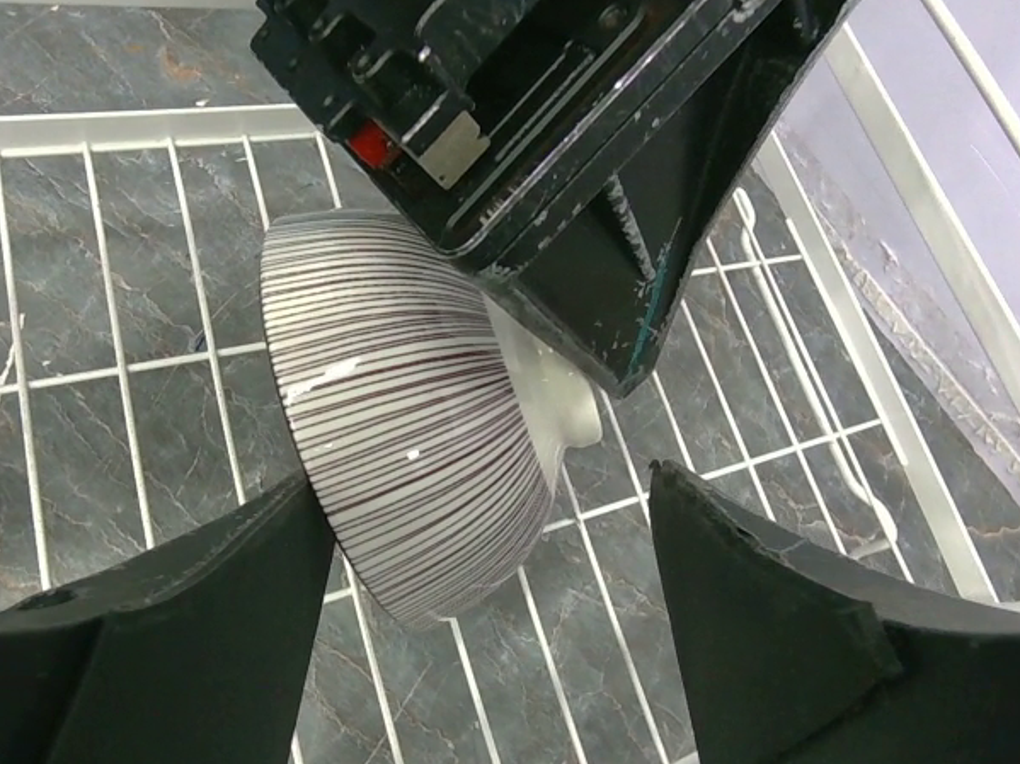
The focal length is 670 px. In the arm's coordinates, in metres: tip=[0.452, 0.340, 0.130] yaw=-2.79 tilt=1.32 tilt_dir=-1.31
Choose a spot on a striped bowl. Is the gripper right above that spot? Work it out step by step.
Striped bowl: pixel (435, 416)
Spot straight below the gripper: (492, 480)
Offset right in the image ≈ -0.020 m
Offset up in the image ≈ 0.003 m
Image right, in the arm's axes = (cos(yaw), sin(yaw)) = (cos(-2.79), sin(-2.79)) = (-0.939, -0.344)
Image up, in the arm's axes = (-sin(yaw), cos(yaw)) = (0.344, -0.939)
Move = offset right × image right + offset up × image up = -0.020 × (-0.939, -0.344) + 0.003 × (0.344, -0.939) = (0.020, 0.004) m
New position = tip + move = (0.452, 0.340) + (0.020, 0.004) = (0.472, 0.344) m
Distance to move = √(0.020² + 0.004²) = 0.02040 m
Lined up (within 0.02 m)? 0.02040 ≥ 0.02, so no
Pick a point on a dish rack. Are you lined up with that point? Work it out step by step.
Dish rack: pixel (590, 730)
Spot straight below the gripper: (492, 480)
Offset right in the image ≈ 0.078 m
Offset up in the image ≈ -0.056 m
Image right, in the arm's axes = (cos(yaw), sin(yaw)) = (cos(-2.79), sin(-2.79)) = (-0.939, -0.344)
Image up, in the arm's axes = (-sin(yaw), cos(yaw)) = (0.344, -0.939)
Move = offset right × image right + offset up × image up = 0.078 × (-0.939, -0.344) + (-0.056) × (0.344, -0.939) = (-0.093, 0.026) m
New position = tip + move = (0.452, 0.340) + (-0.093, 0.026) = (0.359, 0.366) m
Distance to move = √((-0.093)² + 0.026²) = 0.097 m
Lined up (within 0.02 m)? 0.097 ≥ 0.02, so no
